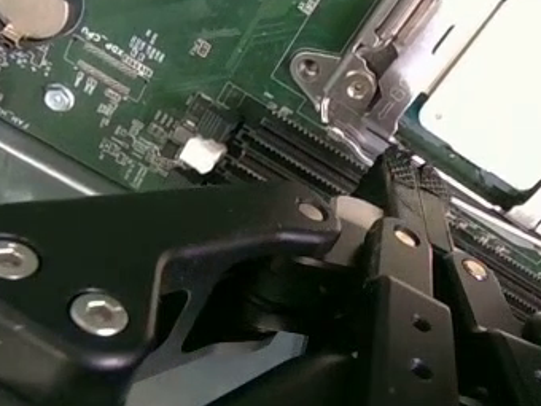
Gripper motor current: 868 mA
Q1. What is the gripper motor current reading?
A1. The gripper motor current is 868 mA.

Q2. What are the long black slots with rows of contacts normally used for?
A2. Holding memory modules

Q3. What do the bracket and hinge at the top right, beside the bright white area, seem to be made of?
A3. Shiny metal

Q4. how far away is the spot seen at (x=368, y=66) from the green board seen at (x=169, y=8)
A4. about 5.2 centimetres

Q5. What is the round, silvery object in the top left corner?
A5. It looks like a coin cell battery in its holder.

